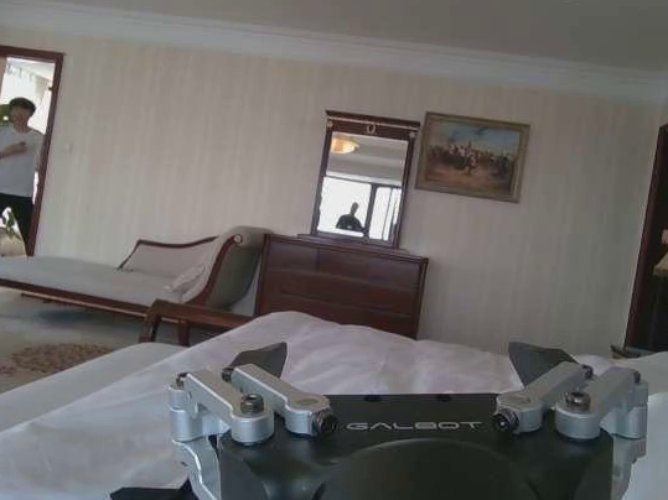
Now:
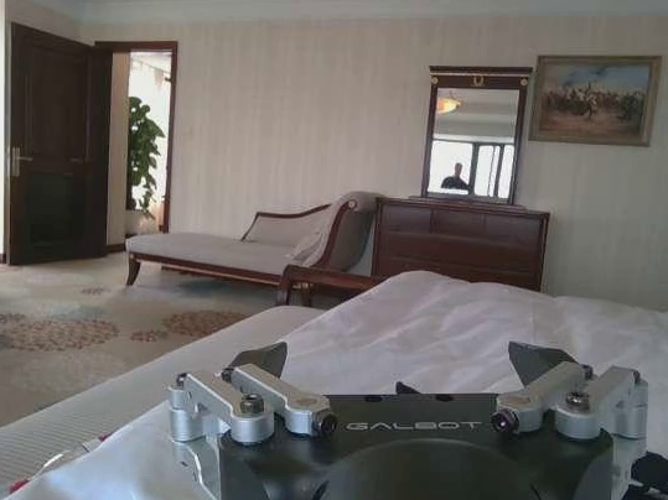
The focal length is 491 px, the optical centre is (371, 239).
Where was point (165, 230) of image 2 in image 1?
[31, 253]
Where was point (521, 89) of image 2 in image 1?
[409, 141]
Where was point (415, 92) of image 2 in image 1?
[311, 132]
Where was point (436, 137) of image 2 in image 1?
[333, 176]
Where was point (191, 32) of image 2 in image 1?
[80, 46]
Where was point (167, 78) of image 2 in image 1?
[50, 89]
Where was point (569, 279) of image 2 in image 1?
[446, 321]
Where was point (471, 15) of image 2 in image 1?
[367, 67]
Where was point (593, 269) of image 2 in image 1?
[467, 312]
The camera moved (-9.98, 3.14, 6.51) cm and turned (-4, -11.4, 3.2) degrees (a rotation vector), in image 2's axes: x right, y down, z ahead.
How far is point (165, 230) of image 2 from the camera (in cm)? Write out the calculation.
Same point in image 1: (31, 253)
Lens distortion: small
Without the rotation = (31, 253) rotated by (4, 11.4, -3.2) degrees = (160, 233)
Parallax in x = 160 - 165 = -5 px, too small to triangulate
Depth: about 439.2 cm
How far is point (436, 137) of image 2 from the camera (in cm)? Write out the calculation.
Same point in image 1: (333, 176)
Lens distortion: small
Without the rotation = (333, 176) rotated by (4, 11.4, -3.2) degrees = (427, 140)
Parallax in x = 427 - 436 = -9 px, too small to triangulate
Depth: about 363.2 cm
